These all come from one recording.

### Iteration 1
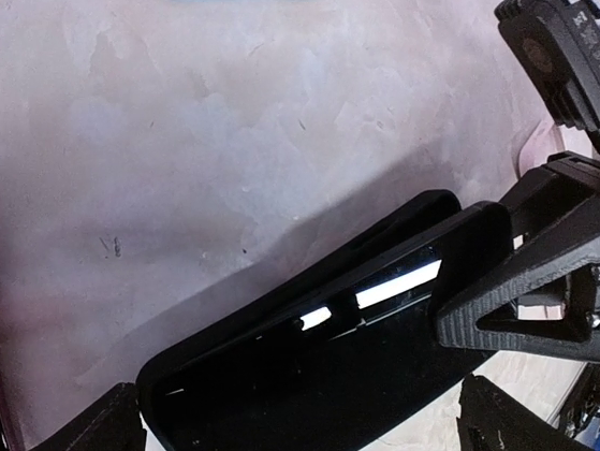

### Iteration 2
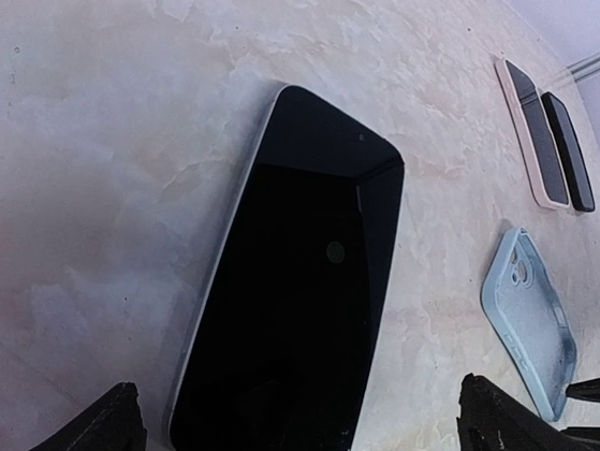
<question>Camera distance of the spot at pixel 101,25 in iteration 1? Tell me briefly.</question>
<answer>Around 9.3 centimeters.</answer>
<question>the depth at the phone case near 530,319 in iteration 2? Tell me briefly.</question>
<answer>Close to 22.6 centimeters.</answer>
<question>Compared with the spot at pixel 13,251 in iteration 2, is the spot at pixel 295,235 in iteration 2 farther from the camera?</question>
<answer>yep</answer>
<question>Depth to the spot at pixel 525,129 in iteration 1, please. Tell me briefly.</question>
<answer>The camera is 21.8 centimeters from the spot at pixel 525,129 in iteration 1.</answer>
